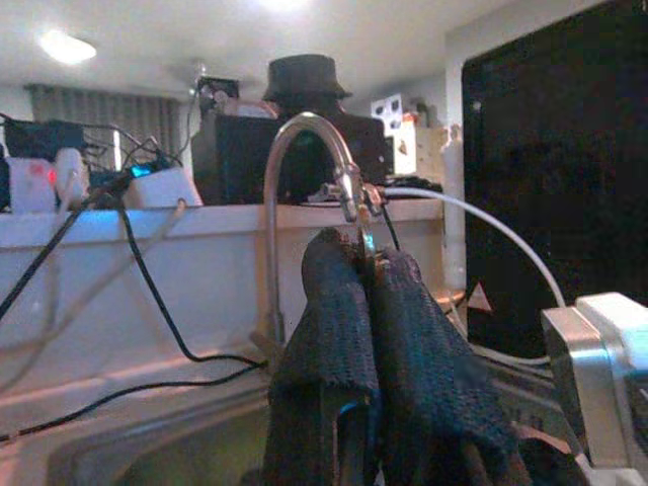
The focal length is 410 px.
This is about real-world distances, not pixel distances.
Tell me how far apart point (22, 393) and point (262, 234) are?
327mm

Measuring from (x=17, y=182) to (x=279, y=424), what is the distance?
1.689 feet

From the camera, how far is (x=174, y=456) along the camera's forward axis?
42.4cm

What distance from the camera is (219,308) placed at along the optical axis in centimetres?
55.4

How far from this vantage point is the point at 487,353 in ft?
2.032

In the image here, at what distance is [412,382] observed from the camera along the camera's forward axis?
59 mm

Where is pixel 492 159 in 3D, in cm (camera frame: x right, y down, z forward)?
(24.5, -12.4, 60.6)

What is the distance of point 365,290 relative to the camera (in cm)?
8.5

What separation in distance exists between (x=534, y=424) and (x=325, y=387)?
21.75 inches

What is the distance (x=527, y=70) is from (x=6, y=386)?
73.4 cm

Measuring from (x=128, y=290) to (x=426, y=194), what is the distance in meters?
0.370

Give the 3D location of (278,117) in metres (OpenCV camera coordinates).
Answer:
(-0.078, -0.198, 0.646)

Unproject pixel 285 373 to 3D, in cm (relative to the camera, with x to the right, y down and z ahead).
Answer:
(-0.7, 2.0, 6.3)

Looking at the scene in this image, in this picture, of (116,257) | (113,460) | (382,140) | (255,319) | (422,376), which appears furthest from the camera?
(382,140)

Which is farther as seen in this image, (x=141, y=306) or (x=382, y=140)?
(x=382, y=140)

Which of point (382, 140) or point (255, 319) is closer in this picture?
point (255, 319)

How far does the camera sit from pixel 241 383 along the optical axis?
528 mm

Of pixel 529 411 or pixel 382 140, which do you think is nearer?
pixel 529 411

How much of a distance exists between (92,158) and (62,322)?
0.196 m

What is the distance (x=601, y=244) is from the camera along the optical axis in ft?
1.621

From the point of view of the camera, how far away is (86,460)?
38.5cm

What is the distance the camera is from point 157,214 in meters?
0.483

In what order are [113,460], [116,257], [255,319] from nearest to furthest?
[113,460], [116,257], [255,319]
